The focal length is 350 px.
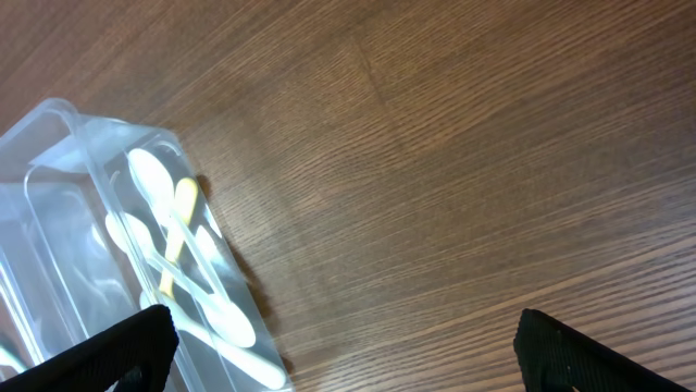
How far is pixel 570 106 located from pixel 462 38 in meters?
0.08

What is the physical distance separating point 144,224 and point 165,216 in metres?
0.04

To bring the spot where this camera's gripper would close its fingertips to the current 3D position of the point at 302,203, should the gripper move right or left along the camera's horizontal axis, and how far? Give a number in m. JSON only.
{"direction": "left", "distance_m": 0.034}

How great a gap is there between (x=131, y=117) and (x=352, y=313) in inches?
10.86

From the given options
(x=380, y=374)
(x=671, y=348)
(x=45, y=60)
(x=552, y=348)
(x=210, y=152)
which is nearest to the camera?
(x=552, y=348)

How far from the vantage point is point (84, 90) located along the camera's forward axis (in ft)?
1.15

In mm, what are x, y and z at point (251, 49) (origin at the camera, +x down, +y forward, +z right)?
(-119, 288, -76)

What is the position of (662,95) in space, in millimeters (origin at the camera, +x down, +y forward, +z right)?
(-59, 207, 189)

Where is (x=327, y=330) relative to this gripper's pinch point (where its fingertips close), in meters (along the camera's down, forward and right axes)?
(0.078, 0.198, -0.014)

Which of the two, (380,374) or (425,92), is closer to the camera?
(425,92)

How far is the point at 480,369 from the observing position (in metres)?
0.26

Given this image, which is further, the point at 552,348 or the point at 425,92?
the point at 425,92

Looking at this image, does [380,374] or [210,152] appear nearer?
[380,374]

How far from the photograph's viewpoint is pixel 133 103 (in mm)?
333

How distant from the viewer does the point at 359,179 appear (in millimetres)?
271

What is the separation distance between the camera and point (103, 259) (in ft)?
1.20

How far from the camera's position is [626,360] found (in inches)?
2.59

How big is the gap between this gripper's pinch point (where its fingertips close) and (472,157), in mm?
184

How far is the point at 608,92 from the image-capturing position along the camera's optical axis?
0.706ft

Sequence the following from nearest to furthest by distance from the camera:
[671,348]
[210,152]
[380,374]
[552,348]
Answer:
[552,348]
[671,348]
[380,374]
[210,152]

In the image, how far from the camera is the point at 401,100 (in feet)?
0.84

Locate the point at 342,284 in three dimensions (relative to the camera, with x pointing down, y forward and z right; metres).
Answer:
(0.072, 0.285, -0.002)

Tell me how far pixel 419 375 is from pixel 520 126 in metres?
0.20

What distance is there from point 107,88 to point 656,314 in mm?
479

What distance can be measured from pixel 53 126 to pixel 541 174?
33.6 cm

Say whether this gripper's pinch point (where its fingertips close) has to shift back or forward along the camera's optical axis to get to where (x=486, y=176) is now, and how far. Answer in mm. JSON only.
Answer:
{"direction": "forward", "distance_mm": 148}

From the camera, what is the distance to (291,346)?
0.31 m
